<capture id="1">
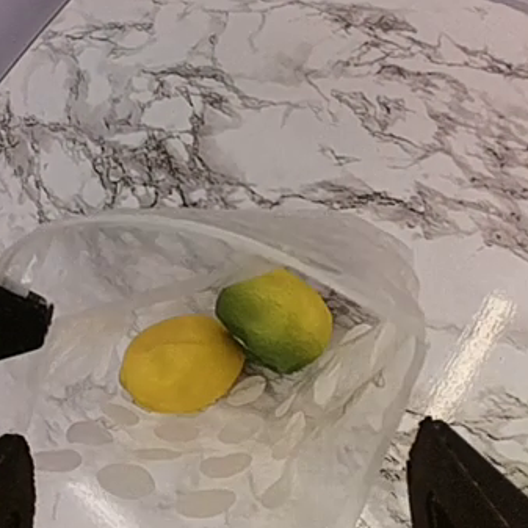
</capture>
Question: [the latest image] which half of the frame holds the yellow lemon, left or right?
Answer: left

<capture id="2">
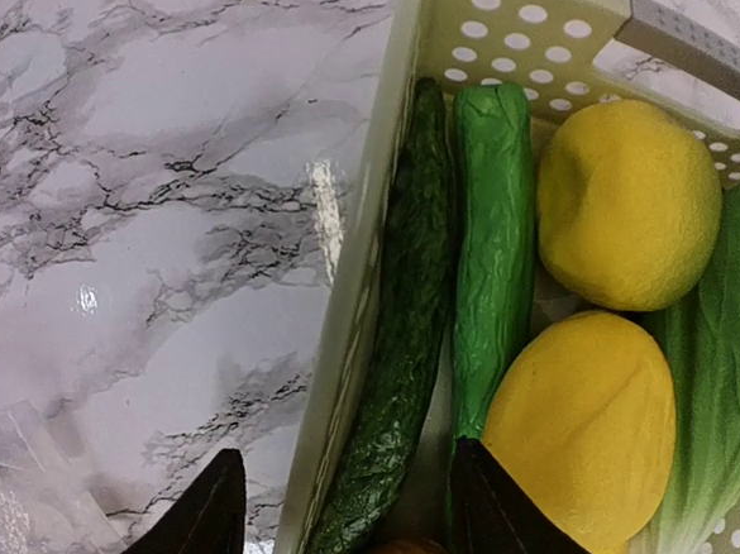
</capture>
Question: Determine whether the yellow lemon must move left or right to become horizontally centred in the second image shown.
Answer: left

